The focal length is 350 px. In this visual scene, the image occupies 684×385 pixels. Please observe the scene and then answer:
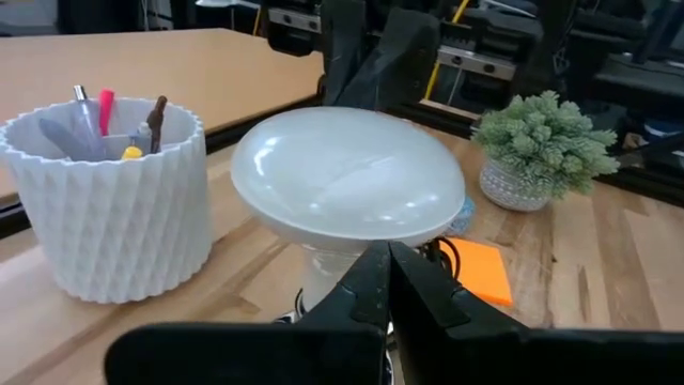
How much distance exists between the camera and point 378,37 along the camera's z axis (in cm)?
21.5

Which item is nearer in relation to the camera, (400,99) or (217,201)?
(400,99)

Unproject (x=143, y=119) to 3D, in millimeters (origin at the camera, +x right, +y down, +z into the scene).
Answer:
(-166, -63, 282)

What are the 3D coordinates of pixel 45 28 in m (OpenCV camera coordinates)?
(-2.311, -1.293, 2.644)

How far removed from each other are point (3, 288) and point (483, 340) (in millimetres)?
349

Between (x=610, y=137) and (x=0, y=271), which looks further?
(x=610, y=137)

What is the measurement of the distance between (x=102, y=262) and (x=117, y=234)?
2.7cm

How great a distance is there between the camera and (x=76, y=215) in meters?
0.207

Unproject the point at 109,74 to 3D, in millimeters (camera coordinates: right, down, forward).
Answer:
(-489, -253, 710)

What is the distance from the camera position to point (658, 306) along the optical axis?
340mm

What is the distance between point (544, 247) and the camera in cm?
39.7

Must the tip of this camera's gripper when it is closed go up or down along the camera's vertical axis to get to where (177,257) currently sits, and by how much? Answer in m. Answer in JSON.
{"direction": "down", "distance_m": 0.027}

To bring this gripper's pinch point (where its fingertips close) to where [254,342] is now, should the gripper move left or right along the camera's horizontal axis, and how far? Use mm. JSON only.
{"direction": "left", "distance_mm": 19}

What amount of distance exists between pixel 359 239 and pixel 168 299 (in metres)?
0.217

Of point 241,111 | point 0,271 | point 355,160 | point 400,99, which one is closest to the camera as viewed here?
point 355,160

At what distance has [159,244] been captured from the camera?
0.789 feet

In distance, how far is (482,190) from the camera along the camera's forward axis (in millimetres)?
490

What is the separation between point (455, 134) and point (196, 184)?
53.3 cm

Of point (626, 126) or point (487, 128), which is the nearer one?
point (487, 128)

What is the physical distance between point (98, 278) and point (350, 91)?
21.2 cm

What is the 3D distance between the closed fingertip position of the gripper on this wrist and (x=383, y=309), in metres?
0.046

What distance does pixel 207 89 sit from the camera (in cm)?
71.2

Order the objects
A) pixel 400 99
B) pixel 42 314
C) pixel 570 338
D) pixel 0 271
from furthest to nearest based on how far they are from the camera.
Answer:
pixel 0 271, pixel 42 314, pixel 400 99, pixel 570 338

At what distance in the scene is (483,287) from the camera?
321 millimetres

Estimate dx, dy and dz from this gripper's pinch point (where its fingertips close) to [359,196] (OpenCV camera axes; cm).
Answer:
(-0.5, -1.9, 2.0)

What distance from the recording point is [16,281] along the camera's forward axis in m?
0.262

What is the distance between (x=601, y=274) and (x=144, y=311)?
44.1cm
